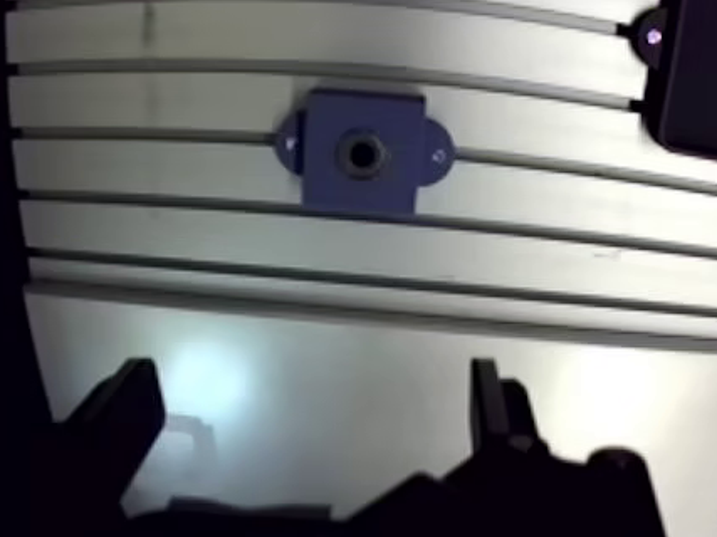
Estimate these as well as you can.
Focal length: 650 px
Operator: Give the depth of the surface at (41, 165) relative to the camera. No need to be exact.
Robot: Roughly 46 cm from the viewpoint.
Operator: I need to know if the surface at (664, 329) is closer than 32 cm to the camera. Return a boolean.
Robot: false
Operator: Tell me the distance from the viewpoint to the surface at (111, 328). No need to be exact.
Robot: The surface at (111, 328) sits about 49 cm away.
Operator: Find the distance between the surface at (269, 237) and the camera. No need to be exact.
Robot: 46 cm, roughly.
Operator: Range to the surface at (380, 418)? No need to be exact.
Robot: Maybe 51 cm.
Operator: Depth estimate for the surface at (702, 190), please. No need to be exact.
Robot: About 42 cm from the camera.
